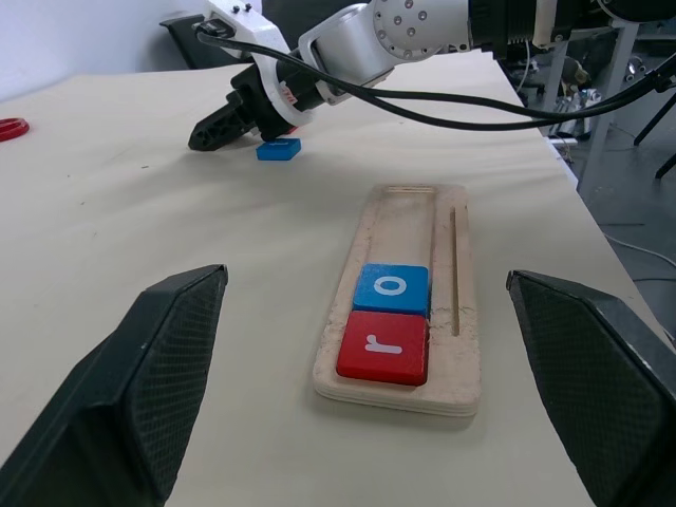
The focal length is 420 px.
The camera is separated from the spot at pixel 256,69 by 12.3 inches.
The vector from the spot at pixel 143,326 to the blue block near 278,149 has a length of 11.3 inches.
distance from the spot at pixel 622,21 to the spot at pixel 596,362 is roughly 9.4 inches
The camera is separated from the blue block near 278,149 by 13.2 inches.
